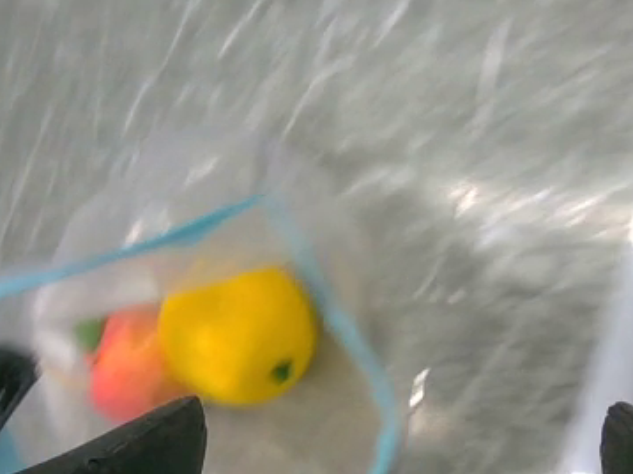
**Estimate the camera's range to the yellow lemon.**
33.9 cm

**width of the yellow lemon?**
7.7 cm

